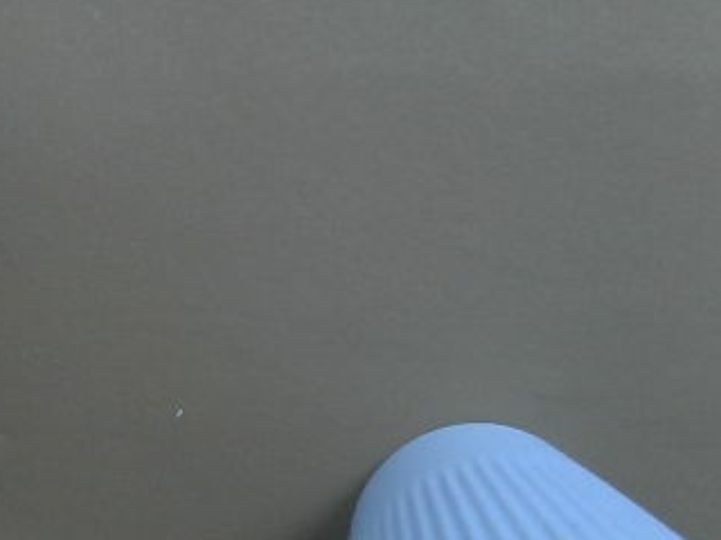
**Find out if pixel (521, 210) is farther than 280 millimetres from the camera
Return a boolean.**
false

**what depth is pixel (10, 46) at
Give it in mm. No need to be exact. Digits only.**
208

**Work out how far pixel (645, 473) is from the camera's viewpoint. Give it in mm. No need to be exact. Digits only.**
236

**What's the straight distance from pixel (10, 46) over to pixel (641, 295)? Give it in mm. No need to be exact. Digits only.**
142

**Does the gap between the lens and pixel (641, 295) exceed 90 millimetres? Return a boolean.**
true

